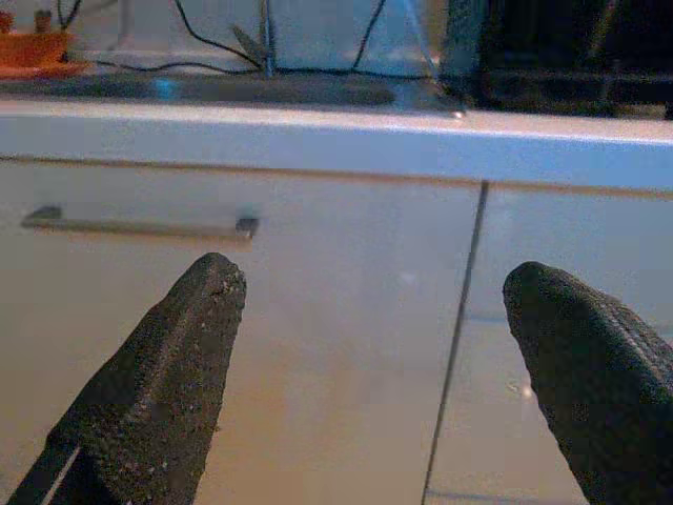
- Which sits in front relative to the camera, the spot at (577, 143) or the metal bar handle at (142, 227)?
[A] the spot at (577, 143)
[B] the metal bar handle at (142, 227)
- [A] the spot at (577, 143)
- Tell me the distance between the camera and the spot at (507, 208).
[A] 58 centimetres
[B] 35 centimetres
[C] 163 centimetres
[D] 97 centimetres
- [B] 35 centimetres
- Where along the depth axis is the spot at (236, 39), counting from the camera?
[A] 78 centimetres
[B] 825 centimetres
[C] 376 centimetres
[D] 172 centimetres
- [A] 78 centimetres
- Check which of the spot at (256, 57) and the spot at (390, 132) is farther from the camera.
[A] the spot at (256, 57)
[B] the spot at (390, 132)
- [A] the spot at (256, 57)
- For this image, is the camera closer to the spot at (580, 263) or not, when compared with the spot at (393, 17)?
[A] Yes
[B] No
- [A] Yes
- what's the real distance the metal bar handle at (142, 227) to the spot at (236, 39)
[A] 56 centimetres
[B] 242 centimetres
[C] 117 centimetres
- [A] 56 centimetres
